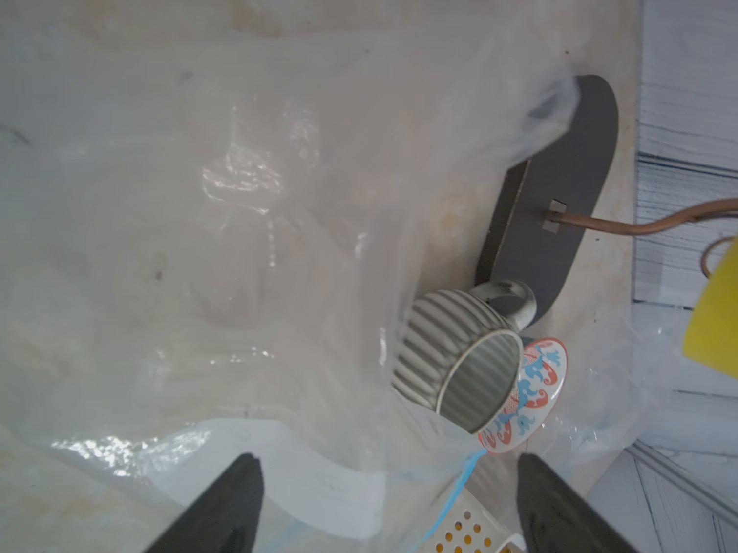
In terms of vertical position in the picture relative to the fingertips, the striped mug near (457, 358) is further up.
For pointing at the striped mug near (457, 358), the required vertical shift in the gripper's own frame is down.
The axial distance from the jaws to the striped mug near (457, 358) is 10 cm.
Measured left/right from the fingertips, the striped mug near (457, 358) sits 5 cm right.
